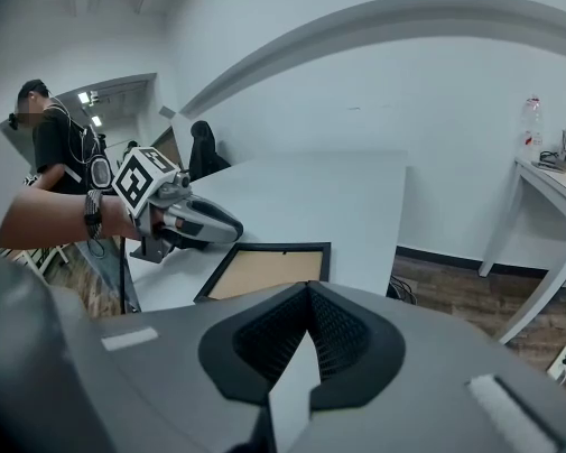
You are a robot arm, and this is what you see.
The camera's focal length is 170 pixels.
estimated depth of the spot at 469,201 ... 55.3 centimetres.
nearest to cam (the spot at 306,70|the spot at 306,182) ... The spot at 306,182.
the spot at 410,129 camera depth ... 58.8 centimetres.
